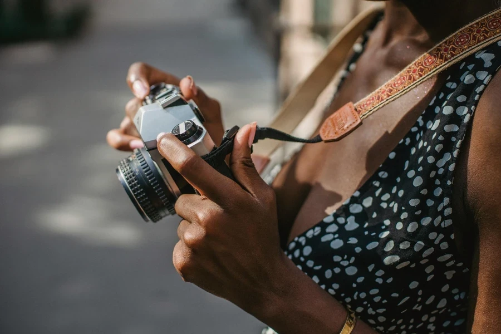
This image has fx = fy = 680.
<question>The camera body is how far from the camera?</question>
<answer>57.9 cm</answer>
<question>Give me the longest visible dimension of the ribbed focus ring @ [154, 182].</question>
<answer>6.3 cm</answer>
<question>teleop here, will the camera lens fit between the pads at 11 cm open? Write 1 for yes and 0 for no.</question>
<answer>1</answer>
